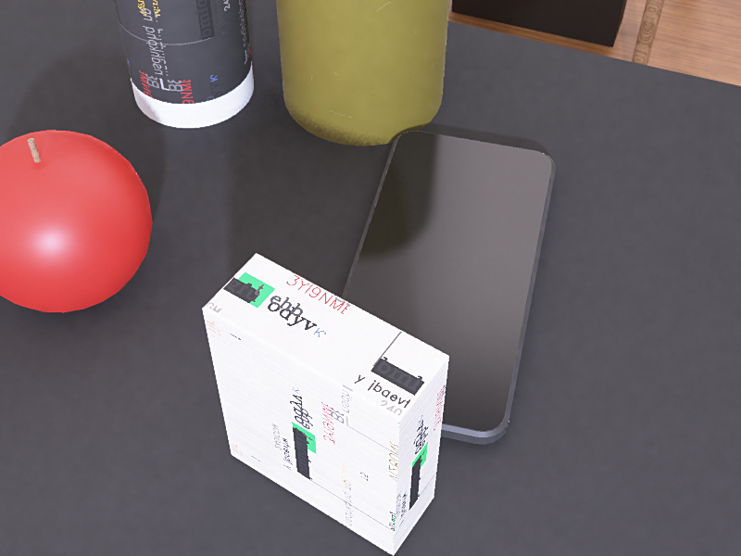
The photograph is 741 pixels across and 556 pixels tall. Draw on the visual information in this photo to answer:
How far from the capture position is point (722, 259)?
0.447 m

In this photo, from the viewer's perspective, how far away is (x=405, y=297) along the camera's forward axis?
1.384 feet

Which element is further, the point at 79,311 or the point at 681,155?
the point at 681,155

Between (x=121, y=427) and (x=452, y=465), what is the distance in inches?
4.97

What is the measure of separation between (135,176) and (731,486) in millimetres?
256

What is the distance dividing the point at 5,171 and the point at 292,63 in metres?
0.146

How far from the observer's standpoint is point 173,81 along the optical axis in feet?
1.562

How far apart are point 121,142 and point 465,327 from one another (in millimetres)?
195

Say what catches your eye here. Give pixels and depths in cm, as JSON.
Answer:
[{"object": "phone", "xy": [458, 264], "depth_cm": 43.3}]

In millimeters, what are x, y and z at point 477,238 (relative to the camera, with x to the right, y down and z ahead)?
(46, -17, 443)

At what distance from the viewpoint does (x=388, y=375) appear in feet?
0.979

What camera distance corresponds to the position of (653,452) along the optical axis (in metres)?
0.386

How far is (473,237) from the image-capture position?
0.443m

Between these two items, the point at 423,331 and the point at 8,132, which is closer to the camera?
the point at 423,331

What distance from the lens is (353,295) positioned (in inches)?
16.64

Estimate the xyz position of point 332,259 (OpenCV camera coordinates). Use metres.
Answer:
(-0.016, -0.008, 0.446)

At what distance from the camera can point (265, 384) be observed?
0.325m

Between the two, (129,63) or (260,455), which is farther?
(129,63)
